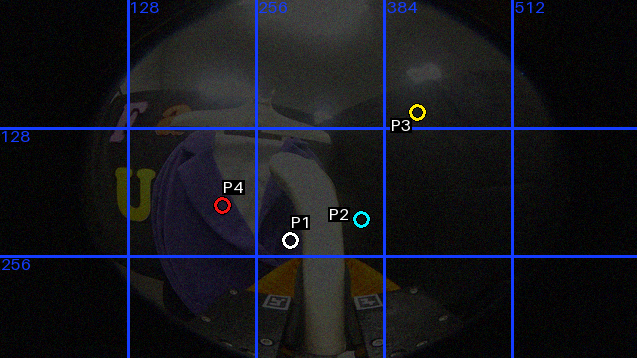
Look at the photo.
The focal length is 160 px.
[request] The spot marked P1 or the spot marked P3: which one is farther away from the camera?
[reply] the spot marked P3
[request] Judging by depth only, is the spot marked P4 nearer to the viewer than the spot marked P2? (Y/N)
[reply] Y
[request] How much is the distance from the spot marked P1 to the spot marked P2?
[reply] 22 in
